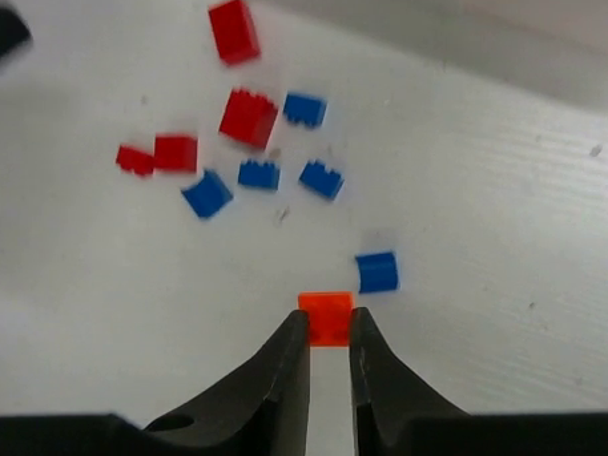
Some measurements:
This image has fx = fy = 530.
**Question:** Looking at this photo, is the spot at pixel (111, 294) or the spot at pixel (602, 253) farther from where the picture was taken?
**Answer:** That's the spot at pixel (111, 294).

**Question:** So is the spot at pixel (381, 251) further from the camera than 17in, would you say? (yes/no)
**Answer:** No

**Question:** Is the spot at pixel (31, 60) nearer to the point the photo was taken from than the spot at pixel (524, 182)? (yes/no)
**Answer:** No

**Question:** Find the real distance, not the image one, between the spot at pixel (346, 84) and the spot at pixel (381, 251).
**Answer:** Around 2.8in.

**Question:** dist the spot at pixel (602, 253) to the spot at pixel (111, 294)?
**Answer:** It comes to 8.5in.

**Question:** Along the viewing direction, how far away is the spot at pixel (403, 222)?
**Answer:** It's 8.4in away.

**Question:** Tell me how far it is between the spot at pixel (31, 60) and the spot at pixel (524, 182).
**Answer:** approx 9.5in

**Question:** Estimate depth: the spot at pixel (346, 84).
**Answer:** Close to 8.8in.

